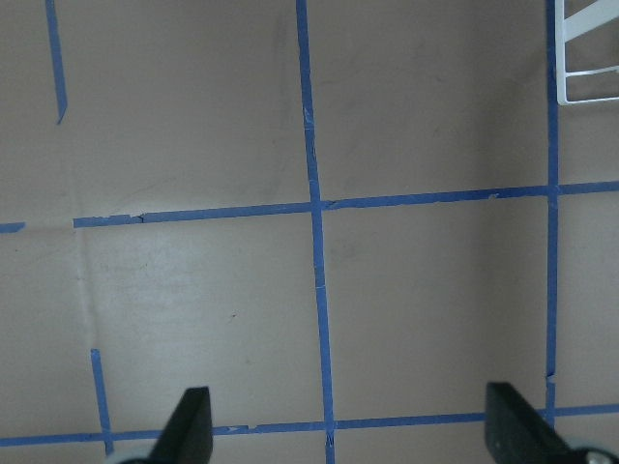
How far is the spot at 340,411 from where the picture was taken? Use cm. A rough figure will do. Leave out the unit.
49
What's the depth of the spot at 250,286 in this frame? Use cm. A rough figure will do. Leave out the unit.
47
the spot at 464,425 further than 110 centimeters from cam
no
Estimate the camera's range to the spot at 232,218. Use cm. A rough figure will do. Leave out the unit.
46
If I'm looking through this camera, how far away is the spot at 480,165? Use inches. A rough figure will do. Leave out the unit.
18
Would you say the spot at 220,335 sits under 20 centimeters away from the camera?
no
